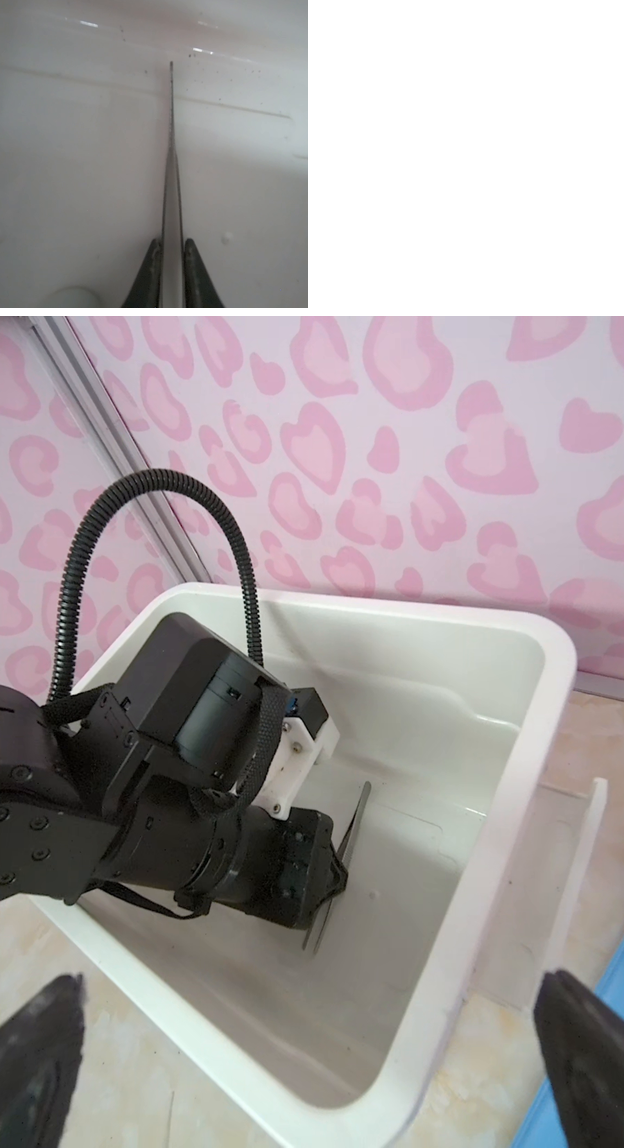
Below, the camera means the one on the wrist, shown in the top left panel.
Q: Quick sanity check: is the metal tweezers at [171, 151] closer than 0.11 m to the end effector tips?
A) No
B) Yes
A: B)
